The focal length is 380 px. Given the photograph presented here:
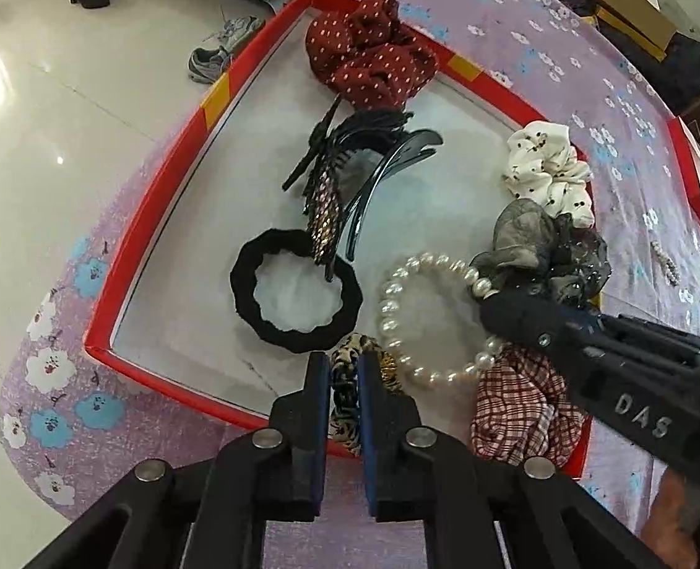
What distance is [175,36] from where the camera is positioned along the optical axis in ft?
3.477

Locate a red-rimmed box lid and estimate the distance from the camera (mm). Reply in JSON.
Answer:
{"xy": [150, 223], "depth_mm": 142}

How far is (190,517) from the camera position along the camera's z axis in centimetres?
6.4

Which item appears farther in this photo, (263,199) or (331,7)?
(331,7)

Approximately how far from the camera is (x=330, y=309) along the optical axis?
172mm

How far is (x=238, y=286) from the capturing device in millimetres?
152

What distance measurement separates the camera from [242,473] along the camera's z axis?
70 millimetres

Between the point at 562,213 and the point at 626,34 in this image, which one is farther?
the point at 626,34

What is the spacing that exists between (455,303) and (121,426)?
0.174 m

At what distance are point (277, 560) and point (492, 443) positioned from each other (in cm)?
11.6

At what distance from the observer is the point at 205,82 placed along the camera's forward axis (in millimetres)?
1038

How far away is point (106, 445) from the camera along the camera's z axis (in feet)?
0.413

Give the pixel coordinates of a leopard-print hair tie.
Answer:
(345, 402)

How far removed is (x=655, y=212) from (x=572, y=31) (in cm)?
35.6

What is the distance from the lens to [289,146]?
189 millimetres

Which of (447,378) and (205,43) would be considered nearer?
(447,378)

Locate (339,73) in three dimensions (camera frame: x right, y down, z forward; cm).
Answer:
(-0.6, -11.5, 18.6)

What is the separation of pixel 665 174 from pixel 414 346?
0.559 m

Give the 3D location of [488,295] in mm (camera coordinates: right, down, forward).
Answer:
(69, 6, 183)

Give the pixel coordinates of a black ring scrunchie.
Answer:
(296, 291)
